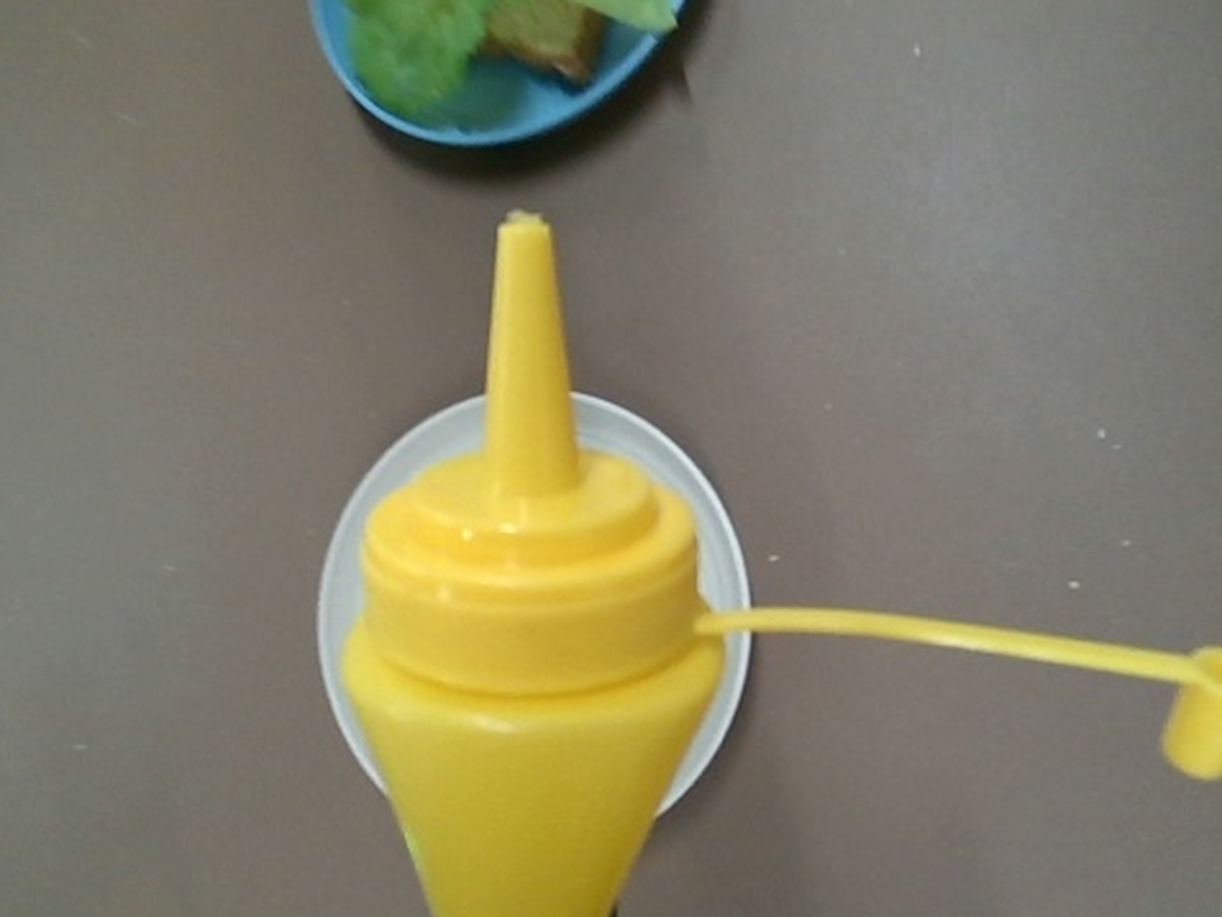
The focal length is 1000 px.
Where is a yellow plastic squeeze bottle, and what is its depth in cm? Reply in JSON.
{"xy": [534, 669], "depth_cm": 9.7}
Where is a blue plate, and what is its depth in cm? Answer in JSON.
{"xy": [511, 103], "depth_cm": 47.1}
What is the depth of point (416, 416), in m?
0.485
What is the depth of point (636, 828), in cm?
11.1
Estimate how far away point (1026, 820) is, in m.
0.371
